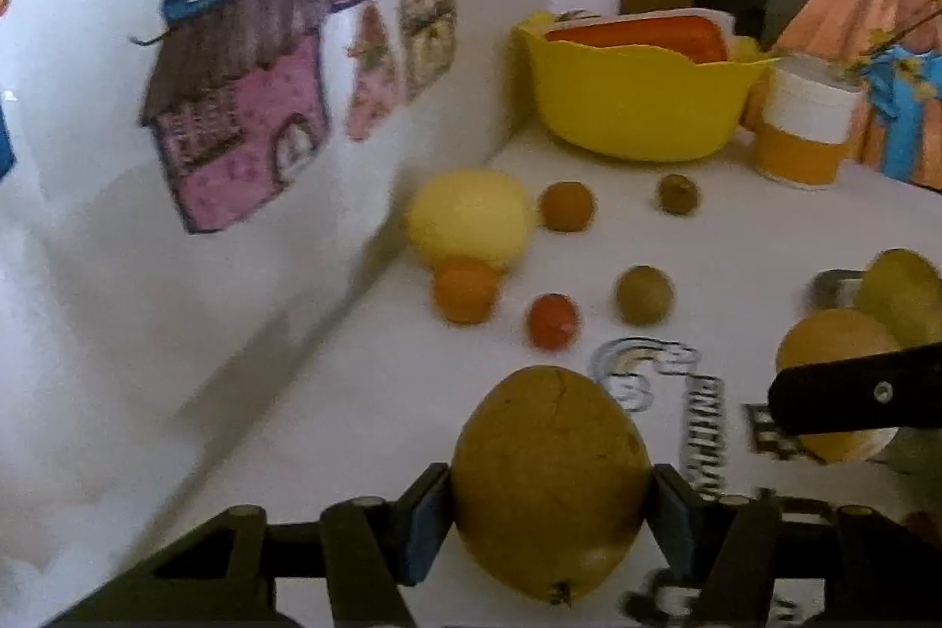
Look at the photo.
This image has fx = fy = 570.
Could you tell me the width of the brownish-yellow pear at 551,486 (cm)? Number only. 5.3
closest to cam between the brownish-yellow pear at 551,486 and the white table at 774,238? brownish-yellow pear
